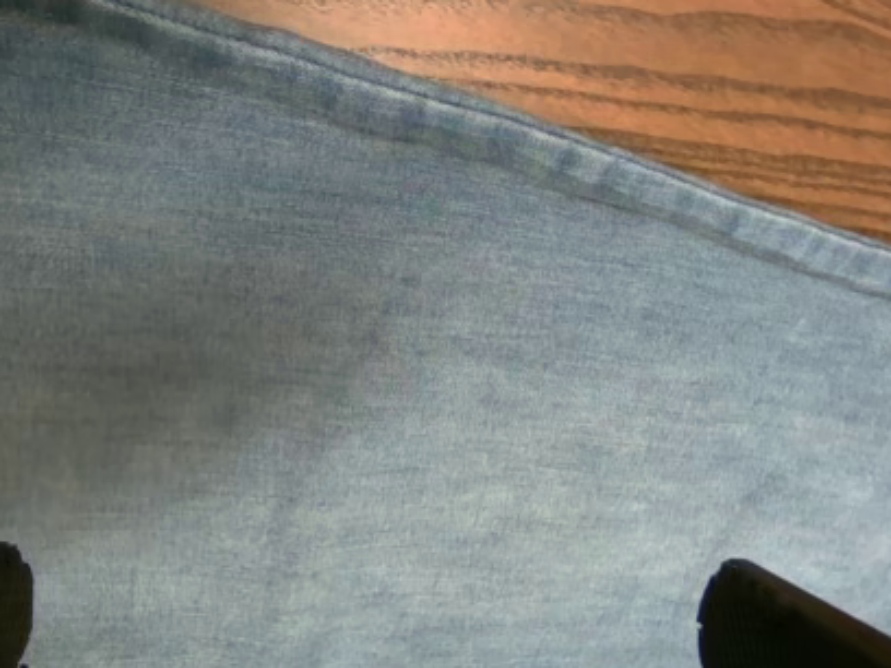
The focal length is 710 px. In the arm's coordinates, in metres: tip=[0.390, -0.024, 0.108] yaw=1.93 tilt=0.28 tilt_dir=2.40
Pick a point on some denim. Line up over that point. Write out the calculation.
Denim: at (162, 300)
Where the gripper would land: (265, 322)
Gap right in the image ≈ -0.028 m
Gap up in the image ≈ 0.009 m
Image right, in the arm's axes = (cos(yaw), sin(yaw)) = (cos(1.93), sin(1.93)) = (-0.352, 0.936)
Image up, in the arm's axes = (-sin(yaw), cos(yaw)) = (-0.936, -0.352)
Move = gap right * image right + gap up * image up = -0.028 * (-0.352, 0.936) + 0.009 * (-0.936, -0.352) = (0.001, -0.029) m
New position = tip + move = (0.390, -0.024) + (0.001, -0.029) = (0.391, -0.053) m
Distance to move = sqrt(0.001^2 + (-0.029)^2) = 0.029 m
Lined up already (within 0.02 m)? 0.029 >= 0.02, so no
